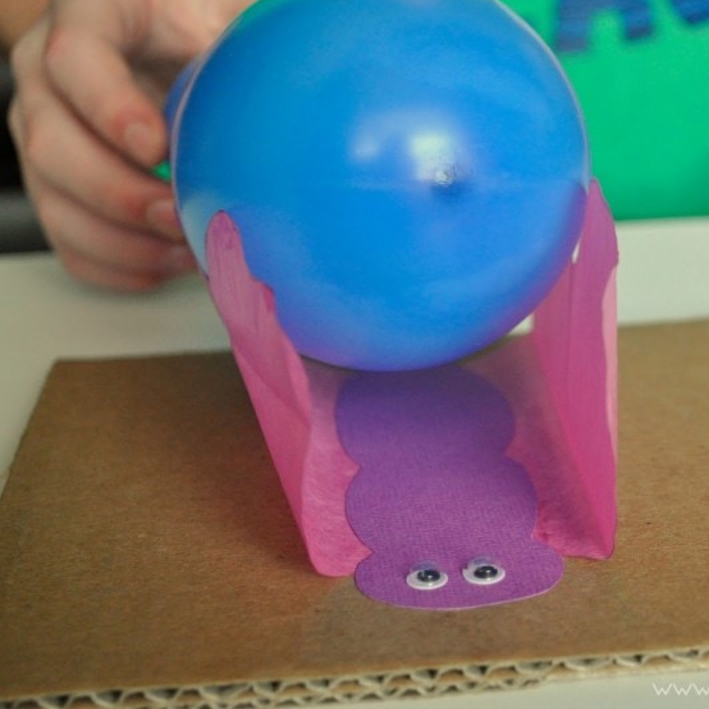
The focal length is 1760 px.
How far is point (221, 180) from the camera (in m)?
0.497
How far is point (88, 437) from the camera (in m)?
0.550
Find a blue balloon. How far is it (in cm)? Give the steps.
Pixel: (387, 161)
Endpoints: (223, 37), (547, 289)
Apparent span = √((547 - 223)² + (289 - 37)²) = 410 px
Actual span ≈ 11.5 cm
Distance = focal length × actual span / apparent span = 1760 × 11.5 / 410 = 49.4 cm
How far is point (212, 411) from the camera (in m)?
0.571
